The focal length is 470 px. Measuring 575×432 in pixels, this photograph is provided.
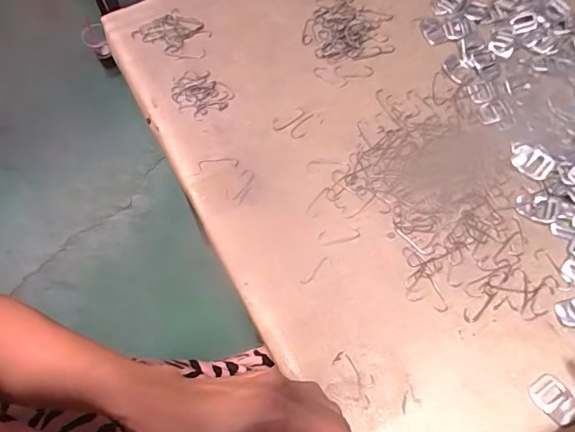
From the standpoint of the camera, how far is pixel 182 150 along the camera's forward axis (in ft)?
1.690

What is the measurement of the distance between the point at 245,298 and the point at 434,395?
18.8 centimetres

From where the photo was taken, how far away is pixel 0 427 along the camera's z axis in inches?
12.00

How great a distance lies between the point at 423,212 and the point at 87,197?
1.150 m

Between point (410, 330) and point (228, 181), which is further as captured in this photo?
point (228, 181)

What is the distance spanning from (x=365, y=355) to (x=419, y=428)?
72 millimetres

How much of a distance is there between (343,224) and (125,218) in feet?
3.223

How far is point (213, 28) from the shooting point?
0.586 meters

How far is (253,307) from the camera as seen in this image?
0.447 m

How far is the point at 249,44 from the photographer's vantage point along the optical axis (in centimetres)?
58.0

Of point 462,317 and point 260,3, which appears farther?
point 260,3

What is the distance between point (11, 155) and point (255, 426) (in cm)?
158.1

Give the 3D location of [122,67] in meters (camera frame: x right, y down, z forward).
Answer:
(-0.203, -0.182, 0.564)

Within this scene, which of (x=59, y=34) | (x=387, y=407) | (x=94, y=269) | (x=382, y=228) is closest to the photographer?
(x=387, y=407)

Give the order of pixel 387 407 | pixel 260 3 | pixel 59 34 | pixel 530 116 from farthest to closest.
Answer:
1. pixel 59 34
2. pixel 260 3
3. pixel 530 116
4. pixel 387 407

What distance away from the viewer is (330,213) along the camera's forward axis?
49.2 cm

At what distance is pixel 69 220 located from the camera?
1322mm

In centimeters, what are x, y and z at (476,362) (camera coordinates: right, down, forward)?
(16.9, 13.1, 43.6)

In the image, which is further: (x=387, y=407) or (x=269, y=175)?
(x=269, y=175)

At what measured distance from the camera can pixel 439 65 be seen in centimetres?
56.9

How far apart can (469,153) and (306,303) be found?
244mm

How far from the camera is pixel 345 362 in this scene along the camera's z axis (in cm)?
43.1

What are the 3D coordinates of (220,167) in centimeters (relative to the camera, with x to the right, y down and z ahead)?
(-7.3, -5.3, 50.9)
